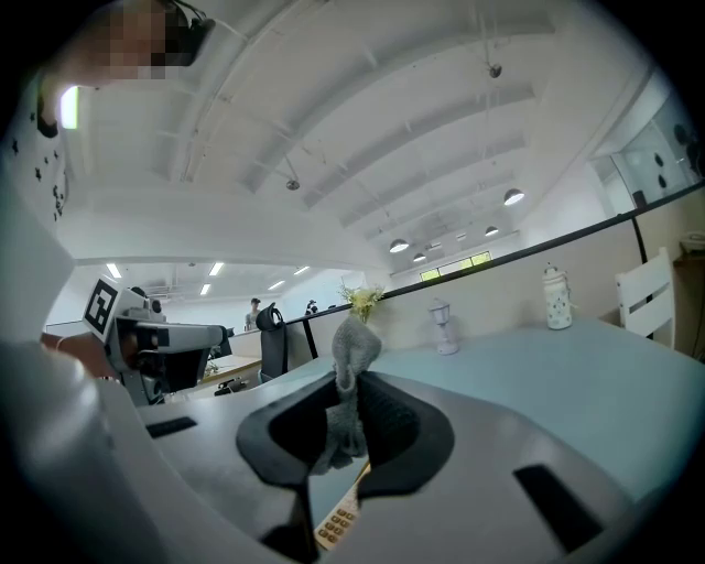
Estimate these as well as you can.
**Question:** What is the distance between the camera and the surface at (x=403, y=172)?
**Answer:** 10.8 ft

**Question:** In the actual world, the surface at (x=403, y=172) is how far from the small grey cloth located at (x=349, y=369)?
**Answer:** 14.3 ft

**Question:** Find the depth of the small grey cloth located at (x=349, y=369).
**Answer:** 0.3 ft

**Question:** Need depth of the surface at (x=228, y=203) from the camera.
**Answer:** 7.8 ft

